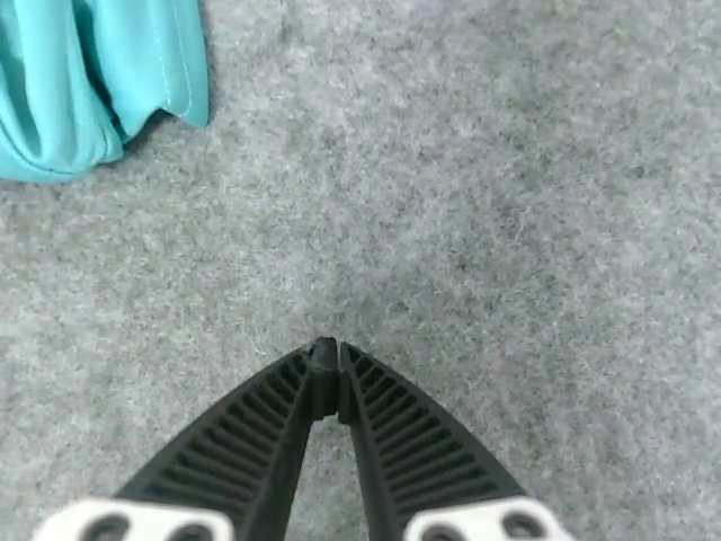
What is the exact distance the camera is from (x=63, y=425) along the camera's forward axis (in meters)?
0.16

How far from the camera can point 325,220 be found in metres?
0.16

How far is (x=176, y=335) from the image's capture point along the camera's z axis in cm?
15.9

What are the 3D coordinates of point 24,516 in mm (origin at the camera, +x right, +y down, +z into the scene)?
(-98, 74, 151)

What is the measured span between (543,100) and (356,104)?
60 millimetres

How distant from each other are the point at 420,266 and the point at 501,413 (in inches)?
2.01

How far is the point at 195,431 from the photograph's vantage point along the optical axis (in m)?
0.09

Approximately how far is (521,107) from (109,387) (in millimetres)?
156

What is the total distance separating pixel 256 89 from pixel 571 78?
0.10m

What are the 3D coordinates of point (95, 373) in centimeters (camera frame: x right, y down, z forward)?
(-8.0, 3.3, 15.8)

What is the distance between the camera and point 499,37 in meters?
0.17

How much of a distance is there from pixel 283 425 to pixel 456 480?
34mm

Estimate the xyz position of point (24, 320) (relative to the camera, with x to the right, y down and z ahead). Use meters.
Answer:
(-0.103, 0.017, 0.160)

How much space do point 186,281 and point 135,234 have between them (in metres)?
0.02

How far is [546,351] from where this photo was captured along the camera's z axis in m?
0.16

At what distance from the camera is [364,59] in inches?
6.46

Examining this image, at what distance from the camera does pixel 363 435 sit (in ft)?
0.33

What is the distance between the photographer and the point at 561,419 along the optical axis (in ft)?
0.51
